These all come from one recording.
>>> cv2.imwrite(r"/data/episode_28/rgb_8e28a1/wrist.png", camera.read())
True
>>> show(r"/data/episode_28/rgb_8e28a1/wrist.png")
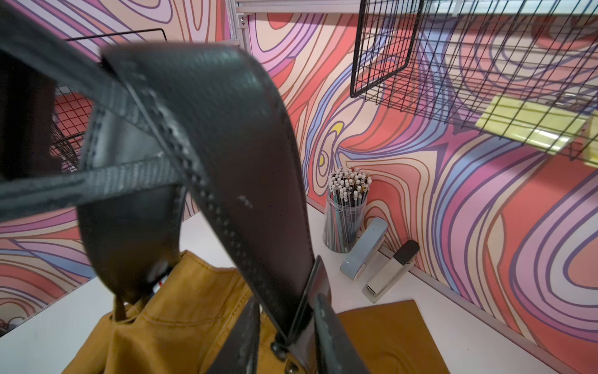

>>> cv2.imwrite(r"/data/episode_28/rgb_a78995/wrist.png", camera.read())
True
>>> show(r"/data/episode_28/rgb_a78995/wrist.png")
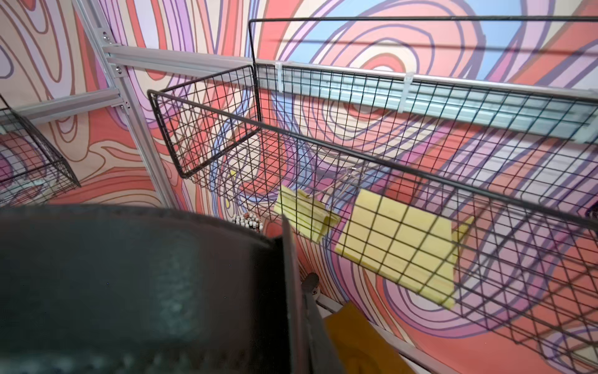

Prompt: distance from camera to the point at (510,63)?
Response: 19.8 cm

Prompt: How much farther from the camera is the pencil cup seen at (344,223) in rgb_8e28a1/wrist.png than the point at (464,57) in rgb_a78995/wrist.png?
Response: 24.7 cm

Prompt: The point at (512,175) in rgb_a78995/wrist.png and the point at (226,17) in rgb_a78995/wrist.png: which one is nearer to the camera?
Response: the point at (512,175) in rgb_a78995/wrist.png

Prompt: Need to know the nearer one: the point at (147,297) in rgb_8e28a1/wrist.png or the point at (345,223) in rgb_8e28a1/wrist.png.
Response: the point at (147,297) in rgb_8e28a1/wrist.png

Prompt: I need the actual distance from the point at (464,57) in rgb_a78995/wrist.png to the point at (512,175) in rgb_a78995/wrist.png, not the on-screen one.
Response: 13.7 cm

